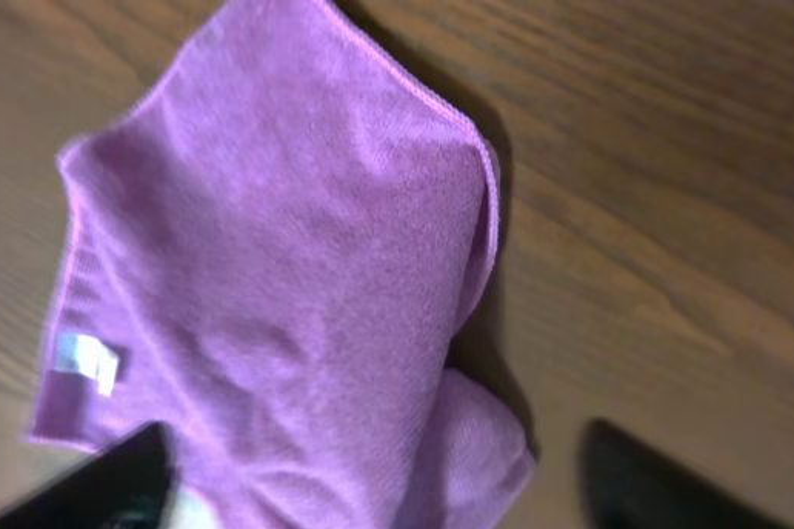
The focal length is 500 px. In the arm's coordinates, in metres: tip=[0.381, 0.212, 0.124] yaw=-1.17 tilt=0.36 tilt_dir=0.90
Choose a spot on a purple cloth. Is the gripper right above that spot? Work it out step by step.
Purple cloth: pixel (283, 192)
Where the gripper would land: (420, 324)
Error right in the picture ≈ -0.064 m
Error up in the picture ≈ 0.056 m
Picture right, in the arm's axes = (cos(yaw), sin(yaw)) = (cos(-1.17), sin(-1.17)) = (0.390, -0.921)
Picture up, in the arm's axes = (-sin(yaw), cos(yaw)) = (0.921, 0.390)
Move = error right × picture right + error up × picture up = -0.064 × (0.390, -0.921) + 0.056 × (0.921, 0.390) = (0.027, 0.081) m
New position = tip + move = (0.381, 0.212) + (0.027, 0.081) = (0.408, 0.293) m
Length of the move = √(0.027² + 0.081²) = 0.085 m
Lined up (within 0.02 m)? 0.085 ≥ 0.02, so no
